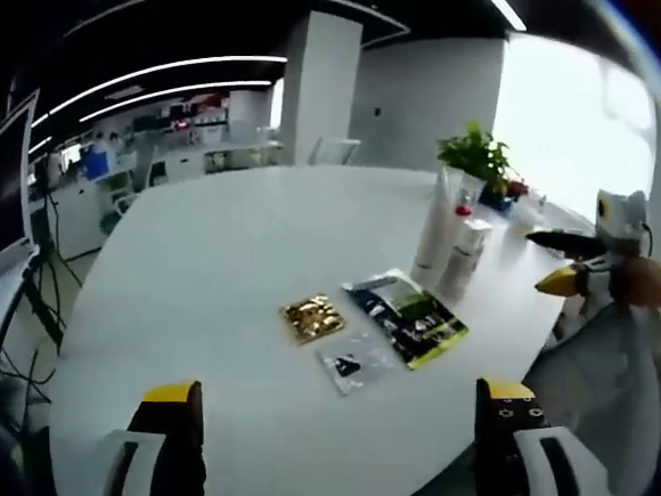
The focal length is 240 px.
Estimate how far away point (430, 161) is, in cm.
246.1
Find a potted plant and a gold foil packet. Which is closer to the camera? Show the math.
Potted plant: at (473, 153), depth ≈ 83.4 cm
Gold foil packet: at (313, 318), depth ≈ 29.7 cm
Comparison: 29.7 < 83.4
Closer to the camera: gold foil packet
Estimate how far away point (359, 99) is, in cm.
277.9
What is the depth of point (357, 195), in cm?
75.1
